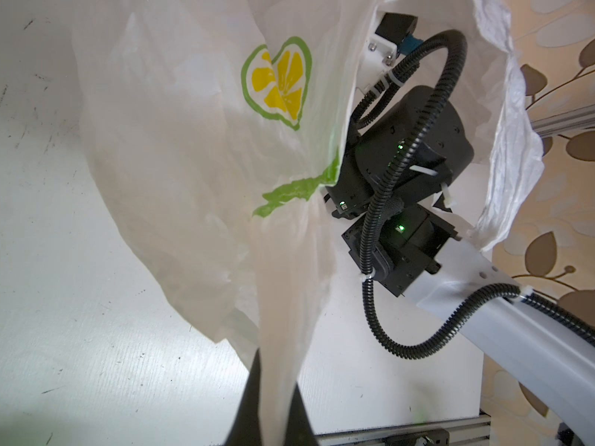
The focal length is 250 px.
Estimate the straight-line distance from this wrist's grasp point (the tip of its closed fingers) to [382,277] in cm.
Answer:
17.5

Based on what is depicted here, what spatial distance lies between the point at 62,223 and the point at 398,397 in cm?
57.1

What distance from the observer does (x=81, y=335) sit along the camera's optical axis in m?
0.221

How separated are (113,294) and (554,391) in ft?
1.250

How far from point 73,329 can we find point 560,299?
0.939 m

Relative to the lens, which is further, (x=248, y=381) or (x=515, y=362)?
(x=515, y=362)

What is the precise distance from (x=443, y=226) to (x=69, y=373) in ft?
1.221

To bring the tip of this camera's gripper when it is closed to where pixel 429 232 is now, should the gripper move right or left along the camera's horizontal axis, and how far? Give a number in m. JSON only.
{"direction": "right", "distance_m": 0.129}

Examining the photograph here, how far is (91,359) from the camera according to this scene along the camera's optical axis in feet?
0.738

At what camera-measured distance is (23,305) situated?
0.651 ft

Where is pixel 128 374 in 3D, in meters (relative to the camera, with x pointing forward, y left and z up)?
(0.242, 0.177, -0.147)

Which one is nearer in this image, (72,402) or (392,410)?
(72,402)

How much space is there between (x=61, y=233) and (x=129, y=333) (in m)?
0.114

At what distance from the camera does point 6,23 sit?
0.650 feet

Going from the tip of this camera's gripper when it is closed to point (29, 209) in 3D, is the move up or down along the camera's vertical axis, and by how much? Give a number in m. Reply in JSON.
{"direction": "up", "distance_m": 0.063}

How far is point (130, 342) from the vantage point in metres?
0.244

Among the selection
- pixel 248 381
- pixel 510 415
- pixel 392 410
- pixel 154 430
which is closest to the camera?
pixel 248 381

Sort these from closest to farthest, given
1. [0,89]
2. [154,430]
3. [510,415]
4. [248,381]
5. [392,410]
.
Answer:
[248,381], [0,89], [154,430], [392,410], [510,415]

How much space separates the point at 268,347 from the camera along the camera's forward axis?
0.089 m

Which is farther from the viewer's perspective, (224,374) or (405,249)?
(224,374)

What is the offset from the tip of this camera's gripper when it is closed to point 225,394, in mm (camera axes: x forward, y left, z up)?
(205, 79, -147)

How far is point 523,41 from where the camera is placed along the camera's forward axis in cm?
55.1

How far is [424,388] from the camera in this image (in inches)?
20.68

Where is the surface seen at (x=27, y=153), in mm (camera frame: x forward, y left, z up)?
(203, 247, 59)

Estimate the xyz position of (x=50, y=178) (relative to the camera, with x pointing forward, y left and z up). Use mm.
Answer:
(212, 233, 39)

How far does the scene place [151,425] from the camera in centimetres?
25.2

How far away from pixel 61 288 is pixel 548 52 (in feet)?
2.965
